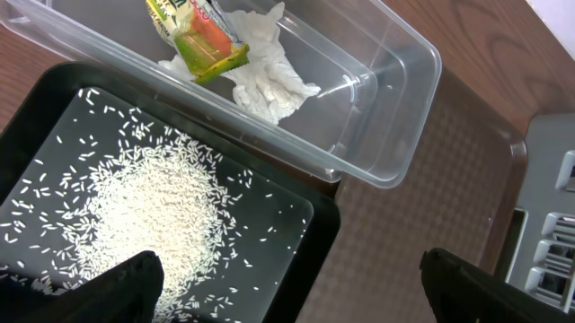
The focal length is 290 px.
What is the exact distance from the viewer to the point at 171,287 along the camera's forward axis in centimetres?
26.7

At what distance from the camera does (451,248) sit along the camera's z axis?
1.343 feet

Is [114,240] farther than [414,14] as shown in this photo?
No

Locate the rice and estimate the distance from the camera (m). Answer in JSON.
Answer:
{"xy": [154, 215], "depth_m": 0.260}

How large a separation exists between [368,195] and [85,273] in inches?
11.49

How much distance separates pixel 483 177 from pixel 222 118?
391mm

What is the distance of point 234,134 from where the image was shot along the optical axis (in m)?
0.286

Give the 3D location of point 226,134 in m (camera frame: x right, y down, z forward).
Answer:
(-0.061, -0.027, 0.284)

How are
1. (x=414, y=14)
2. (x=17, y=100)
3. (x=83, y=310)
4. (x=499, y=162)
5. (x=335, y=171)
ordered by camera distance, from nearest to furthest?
(x=83, y=310) → (x=17, y=100) → (x=335, y=171) → (x=414, y=14) → (x=499, y=162)

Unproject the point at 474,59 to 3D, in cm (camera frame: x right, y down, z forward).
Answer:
(27.3, -15.1, 42.5)

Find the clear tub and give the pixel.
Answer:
(394, 117)

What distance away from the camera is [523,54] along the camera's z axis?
1.535ft

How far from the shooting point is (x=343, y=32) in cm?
30.9

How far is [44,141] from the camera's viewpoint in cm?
22.8

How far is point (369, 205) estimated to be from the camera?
0.352 m

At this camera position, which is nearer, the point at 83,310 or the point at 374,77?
the point at 83,310

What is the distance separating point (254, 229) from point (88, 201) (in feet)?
0.485

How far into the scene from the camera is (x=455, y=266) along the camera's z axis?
0.078m

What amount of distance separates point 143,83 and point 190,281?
0.186m
